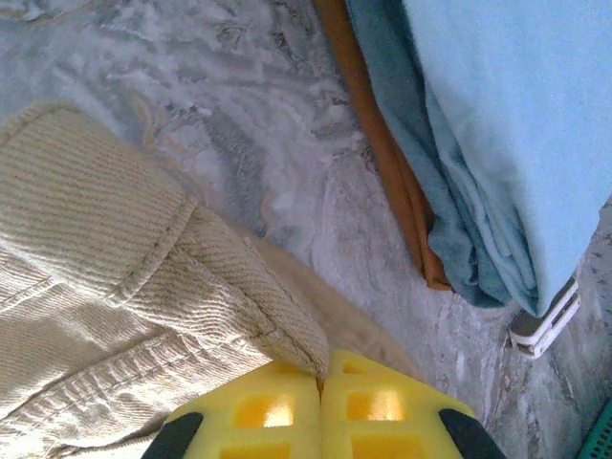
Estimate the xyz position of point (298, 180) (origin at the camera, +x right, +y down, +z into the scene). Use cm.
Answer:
(-0.8, -3.3, 24.9)

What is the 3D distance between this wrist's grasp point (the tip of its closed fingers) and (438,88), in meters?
0.143

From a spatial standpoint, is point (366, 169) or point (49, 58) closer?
point (49, 58)

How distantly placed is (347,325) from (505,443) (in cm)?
31.7

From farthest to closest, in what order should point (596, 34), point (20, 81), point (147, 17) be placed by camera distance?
1. point (596, 34)
2. point (147, 17)
3. point (20, 81)

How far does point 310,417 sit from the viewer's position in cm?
6.1

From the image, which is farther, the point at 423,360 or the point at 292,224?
the point at 423,360

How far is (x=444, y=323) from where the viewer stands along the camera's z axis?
349 mm

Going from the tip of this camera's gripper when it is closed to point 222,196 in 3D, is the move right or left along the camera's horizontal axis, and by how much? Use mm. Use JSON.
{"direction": "left", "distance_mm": 54}

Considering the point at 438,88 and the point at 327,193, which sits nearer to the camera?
the point at 438,88

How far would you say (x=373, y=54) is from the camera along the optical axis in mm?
213

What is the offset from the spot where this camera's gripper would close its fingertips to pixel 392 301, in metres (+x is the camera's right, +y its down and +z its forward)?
(0.066, 0.024, 0.217)

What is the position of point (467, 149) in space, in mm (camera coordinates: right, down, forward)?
(82, -42, 195)

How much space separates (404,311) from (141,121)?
0.244 metres

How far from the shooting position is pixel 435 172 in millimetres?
240

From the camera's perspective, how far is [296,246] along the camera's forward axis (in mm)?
255

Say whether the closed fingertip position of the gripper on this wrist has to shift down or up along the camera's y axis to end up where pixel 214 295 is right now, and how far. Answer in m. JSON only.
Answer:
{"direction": "up", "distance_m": 0.021}

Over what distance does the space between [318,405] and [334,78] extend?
229 mm

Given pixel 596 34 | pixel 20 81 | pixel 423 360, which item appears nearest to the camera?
pixel 20 81

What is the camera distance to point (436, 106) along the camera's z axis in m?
0.205

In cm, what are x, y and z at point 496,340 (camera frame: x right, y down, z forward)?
(20.0, 11.9, 40.0)

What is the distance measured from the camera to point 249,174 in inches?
9.09

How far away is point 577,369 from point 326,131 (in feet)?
1.685

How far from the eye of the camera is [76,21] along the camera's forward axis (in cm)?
17.6

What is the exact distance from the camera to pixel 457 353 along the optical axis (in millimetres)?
366

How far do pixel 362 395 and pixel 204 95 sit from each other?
19.0 cm
